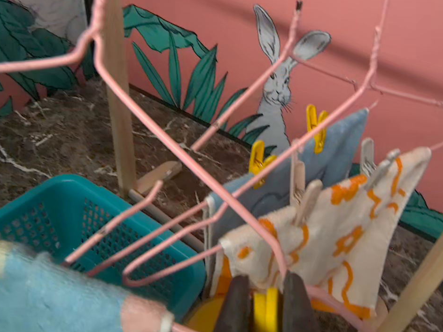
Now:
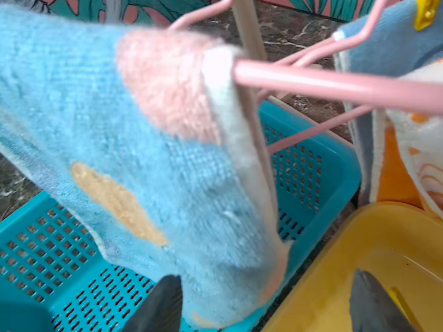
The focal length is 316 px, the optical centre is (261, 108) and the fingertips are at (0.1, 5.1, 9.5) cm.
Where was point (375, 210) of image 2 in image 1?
[213, 303]
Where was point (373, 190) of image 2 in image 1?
[213, 287]
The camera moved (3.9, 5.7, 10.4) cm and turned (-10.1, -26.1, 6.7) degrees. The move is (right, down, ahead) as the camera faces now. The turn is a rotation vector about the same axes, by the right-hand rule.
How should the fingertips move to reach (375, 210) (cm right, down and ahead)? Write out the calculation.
Same point in image 1: (213, 303)
Lens distortion: small, but non-square pixels can throw off triangulation
Depth by eye ≈ 28.5 cm
Right of the camera ≈ 10.3 cm
Down from the camera ≈ 8.6 cm
Offset = (right, down, depth) - fingertips = (10.3, 8.6, 28.5) - (0.1, 5.1, 9.5) = (10.2, 3.5, 19.0) cm
Between the fingers? no
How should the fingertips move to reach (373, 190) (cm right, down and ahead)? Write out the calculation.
Same point in image 1: (213, 287)
Lens distortion: small, but non-square pixels can throw off triangulation
Depth by eye ≈ 26.6 cm
Right of the camera ≈ 9.5 cm
Down from the camera ≈ 6.4 cm
Offset = (right, down, depth) - fingertips = (9.5, 6.4, 26.6) - (0.1, 5.1, 9.5) = (9.4, 1.3, 17.1) cm
Between the fingers? no
